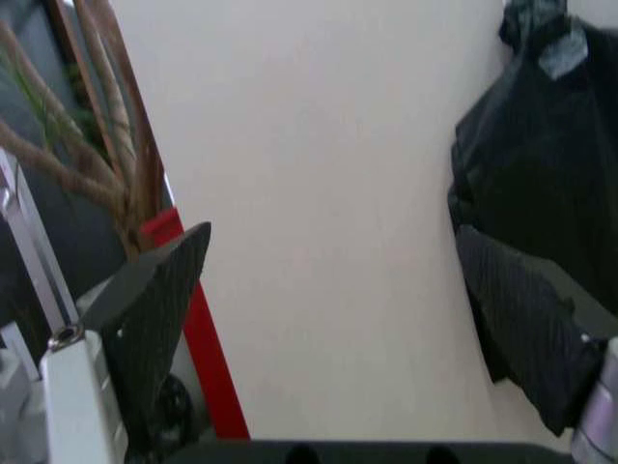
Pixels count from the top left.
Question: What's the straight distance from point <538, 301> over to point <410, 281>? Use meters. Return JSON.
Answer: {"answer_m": 0.465}

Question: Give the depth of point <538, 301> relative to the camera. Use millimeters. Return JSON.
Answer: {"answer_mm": 85}

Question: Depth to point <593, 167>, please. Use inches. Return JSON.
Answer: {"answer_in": 16.3}

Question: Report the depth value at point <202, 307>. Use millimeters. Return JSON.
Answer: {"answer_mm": 739}

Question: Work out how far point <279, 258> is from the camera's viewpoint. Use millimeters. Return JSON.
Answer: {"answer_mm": 556}

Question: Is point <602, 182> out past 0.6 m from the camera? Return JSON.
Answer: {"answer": false}

